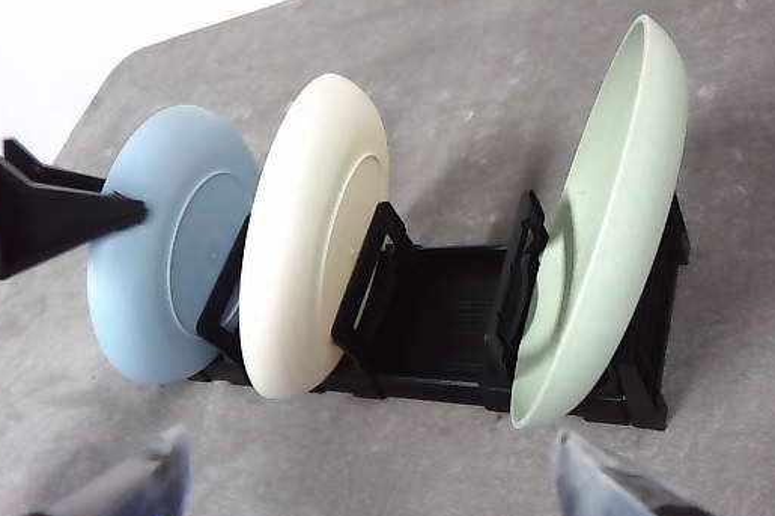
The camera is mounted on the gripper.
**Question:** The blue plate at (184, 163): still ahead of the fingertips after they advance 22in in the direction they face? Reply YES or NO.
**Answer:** NO

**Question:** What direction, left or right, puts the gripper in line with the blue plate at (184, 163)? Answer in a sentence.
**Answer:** In this image, the blue plate at (184, 163) sits on the gripper's left.

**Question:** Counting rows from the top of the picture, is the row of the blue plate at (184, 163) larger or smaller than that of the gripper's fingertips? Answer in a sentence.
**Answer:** The row number is smaller for the blue plate at (184, 163).

